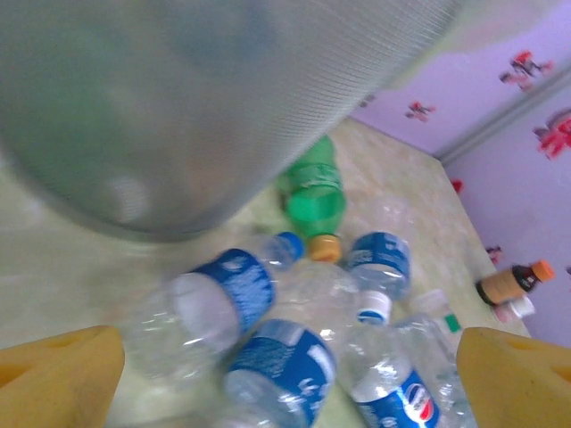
Prompt: What is the range offset of the point at <393, 168> behind the point at <76, 406>? (Unit: centimeters) Reply in plain English.
Response: The difference in camera distance, the point at <393, 168> minus the point at <76, 406>, is 53.3 centimeters.

Prompt: please estimate depth for the point at <496, 359>
(Unit: centimeters) Reply in plain English.
Response: The point at <496, 359> lies at roughly 7.5 centimeters from the camera.

Prompt: how much further is the point at <519, 193> than the point at <108, 84> from the cam
(Unit: centimeters) Reply in plain English.
Response: The additional distance from the camera to the point at <519, 193>, beyond the point at <108, 84>, is 54.4 centimeters.

Prompt: How far back is the point at <269, 380> relative to the point at <43, 13>, as seen by the camera? (Unit: centimeters) Reply in plain English.
Response: From the camera, the point at <269, 380> is more distant than the point at <43, 13> by 6.3 centimeters.

